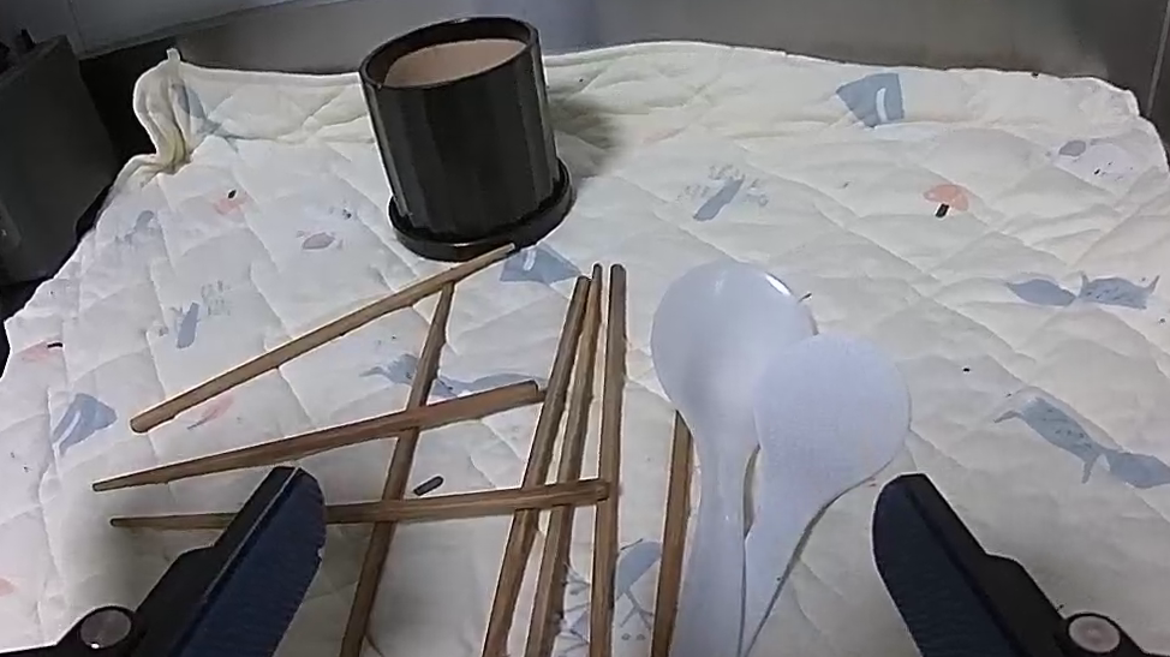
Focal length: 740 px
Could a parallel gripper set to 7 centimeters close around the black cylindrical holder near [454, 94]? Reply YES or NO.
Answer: NO
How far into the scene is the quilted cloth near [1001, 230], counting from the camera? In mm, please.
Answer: 382 millimeters
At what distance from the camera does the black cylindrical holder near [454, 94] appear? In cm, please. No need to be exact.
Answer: 36 centimeters
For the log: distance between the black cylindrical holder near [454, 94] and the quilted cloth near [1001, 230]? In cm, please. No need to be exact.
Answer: 32 centimeters
